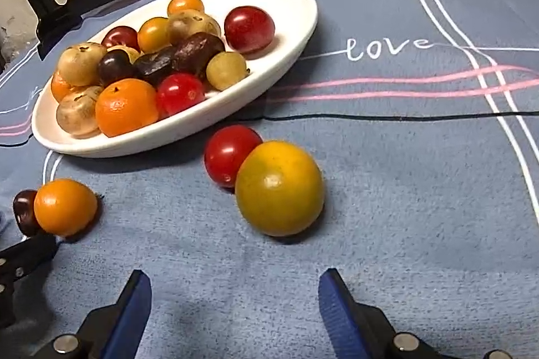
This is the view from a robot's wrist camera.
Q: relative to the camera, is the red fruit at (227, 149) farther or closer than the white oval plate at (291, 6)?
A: closer
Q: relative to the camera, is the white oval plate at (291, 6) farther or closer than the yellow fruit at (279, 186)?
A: farther
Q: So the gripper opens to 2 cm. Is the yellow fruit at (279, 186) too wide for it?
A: Yes.
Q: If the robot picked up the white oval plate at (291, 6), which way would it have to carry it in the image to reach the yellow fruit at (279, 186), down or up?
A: down
